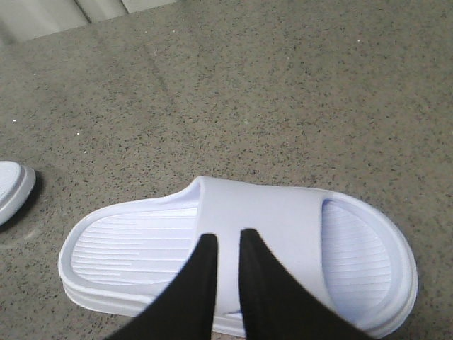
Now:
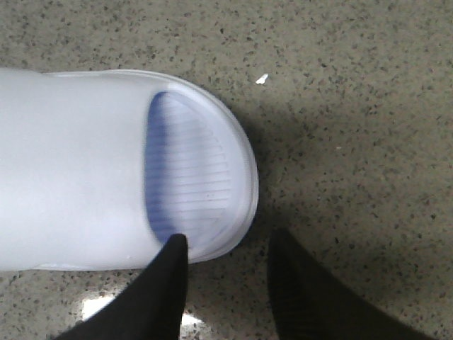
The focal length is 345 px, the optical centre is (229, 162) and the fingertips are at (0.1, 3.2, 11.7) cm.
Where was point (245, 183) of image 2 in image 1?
[404, 270]
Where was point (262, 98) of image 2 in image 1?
[409, 212]
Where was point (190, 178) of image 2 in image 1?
[354, 266]
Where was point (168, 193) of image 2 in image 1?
[334, 278]
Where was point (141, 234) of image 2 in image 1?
[320, 291]
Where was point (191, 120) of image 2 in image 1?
[351, 220]
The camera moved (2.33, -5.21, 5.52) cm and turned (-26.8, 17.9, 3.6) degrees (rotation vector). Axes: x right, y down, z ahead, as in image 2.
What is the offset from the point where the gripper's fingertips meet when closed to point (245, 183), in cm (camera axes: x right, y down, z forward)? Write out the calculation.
Same point in image 1: (404, 270)
Lens distortion: small
Corrected for the turn = (404, 270) rotated by (26.8, -17.9, -3.6) degrees = (280, 95)
Disparity in y = 95 − 183 = -88 px
Pixels from centre = 95 − 162 = -67 px
Depth = (focal length × move down − pixels from centre × move ahead) / disparity = (345 × (-5.21) − (-67) × 5.52) / (-88) = (-1797.45 − (-369.84)) / (-88) = -1427.61 / (-88) = 16.2 cm
Right of the camera = (x − centre x) × depth / focal length = (245 − 229) × 16.2 / 345 = 0.8 cm
Down from the camera = (y − centre y) × depth / focal length = (183 − 162) × 16.2 / 345 = 1.0 cm
Offset = (right, down, depth) − fingertips = (0.8, 1.0, 16.2) − (0.1, 3.2, 11.7) = (0.7, -2.2, 4.5) cm
Between the fingers? no
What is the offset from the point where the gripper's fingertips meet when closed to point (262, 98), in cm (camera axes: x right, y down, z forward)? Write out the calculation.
Same point in image 1: (409, 212)
Lens distortion: small
Corrected for the turn = (409, 212) rotated by (26.8, -17.9, -3.6) degrees = (289, 41)
Disparity in y = 41 − 98 = -57 px
Pixels from centre = 41 − 162 = -121 px
Depth = (focal length × move down − pixels from centre × move ahead) / disparity = (345 × (-5.21) − (-121) × 5.52) / (-57) = (-1797.45 − (-667.92)) / (-57) = -1129.53 / (-57) = 19.8 cm
Right of the camera = (x − centre x) × depth / focal length = (262 − 229) × 19.8 / 345 = 1.9 cm
Down from the camera = (y − centre y) × depth / focal length = (98 − 162) × 19.8 / 345 = -3.7 cm
Offset = (right, down, depth) − fingertips = (1.9, -3.7, 19.8) − (0.1, 3.2, 11.7) = (1.8, -6.9, 8.1) cm
Between the fingers? no
